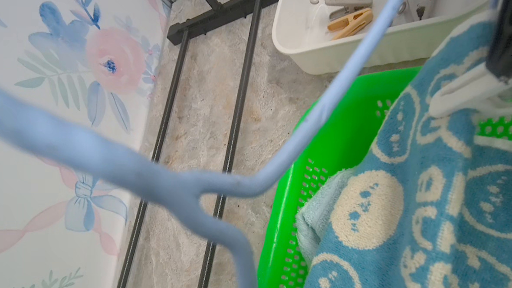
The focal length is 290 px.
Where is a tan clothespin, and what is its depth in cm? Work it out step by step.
Pixel: (349, 24)
Opposite edges: (334, 31), (372, 15)
Span in pixels = sqrt((372 - 334)**2 + (31 - 15)**2) = 41 px
Actual span ~ 5.2 cm
Depth = focal length * actual span / span in pixels = 290 * 5.2 / 41 = 36.8 cm
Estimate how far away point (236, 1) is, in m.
0.52
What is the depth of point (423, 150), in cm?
14.6
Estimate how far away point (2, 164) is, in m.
0.45
